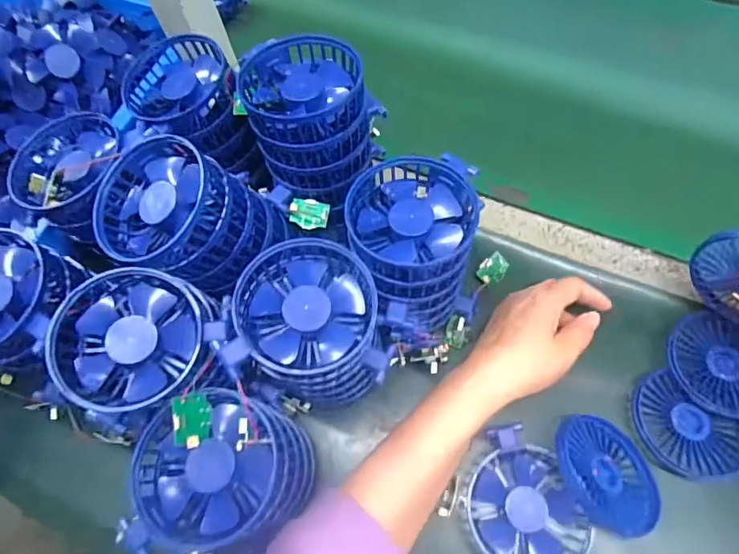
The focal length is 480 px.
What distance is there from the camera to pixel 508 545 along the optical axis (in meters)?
0.365

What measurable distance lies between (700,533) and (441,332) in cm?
24.0

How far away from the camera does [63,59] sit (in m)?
0.458

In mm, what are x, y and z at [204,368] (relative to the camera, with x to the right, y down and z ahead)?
(-104, 58, 301)

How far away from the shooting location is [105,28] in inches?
19.58

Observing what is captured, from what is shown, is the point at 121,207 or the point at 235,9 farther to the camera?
the point at 235,9

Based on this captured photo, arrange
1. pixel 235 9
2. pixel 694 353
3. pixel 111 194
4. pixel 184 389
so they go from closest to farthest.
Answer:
1. pixel 184 389
2. pixel 111 194
3. pixel 694 353
4. pixel 235 9

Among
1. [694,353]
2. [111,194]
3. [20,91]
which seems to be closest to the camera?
[111,194]

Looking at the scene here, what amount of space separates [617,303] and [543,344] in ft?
0.392

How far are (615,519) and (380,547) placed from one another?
171 mm

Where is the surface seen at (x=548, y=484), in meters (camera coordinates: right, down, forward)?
(0.144, 0.167, 0.383)

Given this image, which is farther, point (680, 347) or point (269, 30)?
point (269, 30)

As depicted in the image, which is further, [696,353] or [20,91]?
[20,91]

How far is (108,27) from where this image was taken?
1.640 ft

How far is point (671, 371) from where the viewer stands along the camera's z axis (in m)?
0.395

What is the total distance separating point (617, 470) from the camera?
0.360 m

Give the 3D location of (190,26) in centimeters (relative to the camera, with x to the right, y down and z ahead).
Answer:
(-15.5, -21.6, 41.2)

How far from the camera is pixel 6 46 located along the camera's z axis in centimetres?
45.5

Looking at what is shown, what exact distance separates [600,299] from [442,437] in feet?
0.598

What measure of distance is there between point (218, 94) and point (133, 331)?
20.0cm

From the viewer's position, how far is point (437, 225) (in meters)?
0.336

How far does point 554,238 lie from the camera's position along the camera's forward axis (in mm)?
466

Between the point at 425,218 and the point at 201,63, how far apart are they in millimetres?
243
